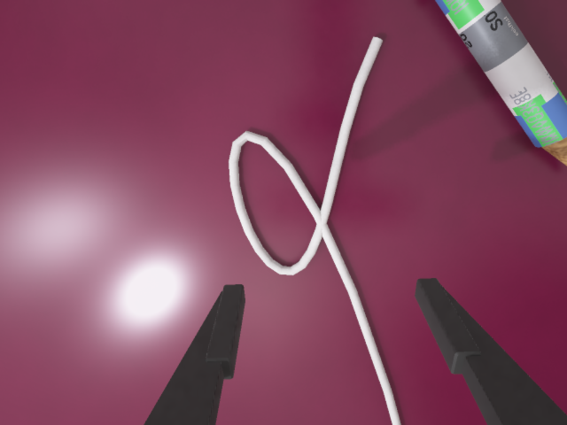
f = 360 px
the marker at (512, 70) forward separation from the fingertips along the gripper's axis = 6.0 cm
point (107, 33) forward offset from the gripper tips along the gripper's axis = 9.5 cm
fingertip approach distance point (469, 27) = 6.7 cm
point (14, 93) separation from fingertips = 18.2 cm
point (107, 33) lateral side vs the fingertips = Left
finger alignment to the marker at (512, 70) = 7.4 cm to the right, 6.1 cm up
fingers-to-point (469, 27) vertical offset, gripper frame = 7.6 cm up
